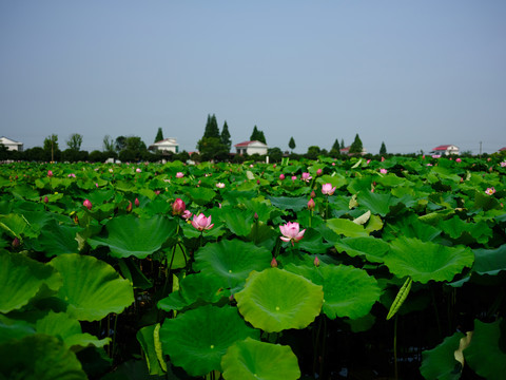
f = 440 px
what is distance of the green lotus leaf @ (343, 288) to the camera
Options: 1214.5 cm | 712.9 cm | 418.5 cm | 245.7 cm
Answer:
245.7 cm
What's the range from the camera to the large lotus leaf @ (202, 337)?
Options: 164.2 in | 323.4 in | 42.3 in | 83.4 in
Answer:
83.4 in
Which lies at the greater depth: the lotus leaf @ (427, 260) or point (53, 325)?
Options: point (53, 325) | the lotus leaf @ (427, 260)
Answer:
the lotus leaf @ (427, 260)
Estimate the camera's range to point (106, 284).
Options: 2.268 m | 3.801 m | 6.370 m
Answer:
2.268 m
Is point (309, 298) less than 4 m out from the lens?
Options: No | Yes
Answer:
Yes
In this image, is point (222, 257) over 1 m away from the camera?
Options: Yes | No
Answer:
Yes
